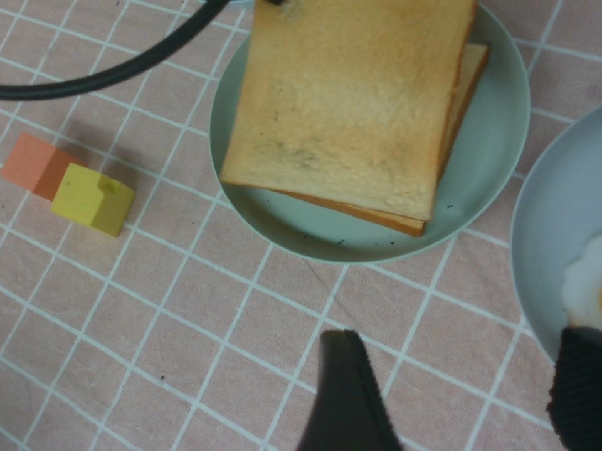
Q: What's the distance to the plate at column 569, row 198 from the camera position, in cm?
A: 30.2 cm
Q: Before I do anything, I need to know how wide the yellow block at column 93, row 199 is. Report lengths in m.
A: 0.047 m
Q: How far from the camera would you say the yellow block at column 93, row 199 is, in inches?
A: 14.5 in
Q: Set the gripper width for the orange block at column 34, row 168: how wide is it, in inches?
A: 1.6 in
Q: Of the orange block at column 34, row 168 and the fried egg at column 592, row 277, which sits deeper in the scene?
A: the orange block
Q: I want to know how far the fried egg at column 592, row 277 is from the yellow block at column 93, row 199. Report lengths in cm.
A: 28.5 cm
